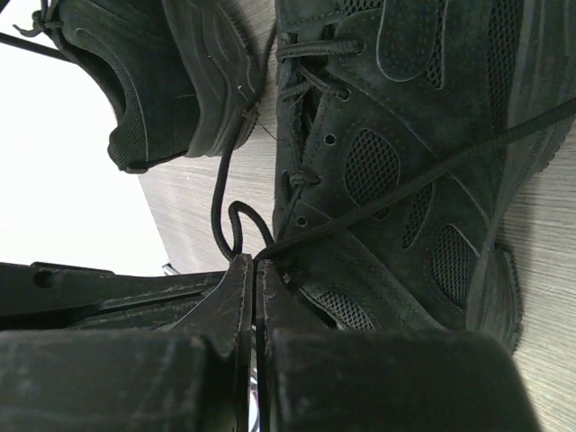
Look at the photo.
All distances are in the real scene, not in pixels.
Question: Can you measure the spot at (x=326, y=275) to the spot at (x=257, y=126)? No need to be exact. Reply in plain English.
Answer: Around 8 inches.

Question: Can you tell how far the spot at (x=206, y=182) is from the camera? No need to be exact. Reply in plain English.
Answer: The camera is 18 inches from the spot at (x=206, y=182).

Question: Which is the more distant of the spot at (x=326, y=275) and the spot at (x=257, y=126)? Reply in plain English.
Answer: The spot at (x=257, y=126).

Question: Depth estimate for the spot at (x=545, y=331), please. No need to be exact. Reply in plain English.
Answer: Roughly 8 inches.

Question: How far is the spot at (x=206, y=182) located from the spot at (x=337, y=413)? No need to be exact. Reply in plain English.
Answer: 17 inches or so.

Question: Farther one, the spot at (x=227, y=133) or the spot at (x=386, y=127)? Reply in plain English.
Answer: The spot at (x=227, y=133) is farther.

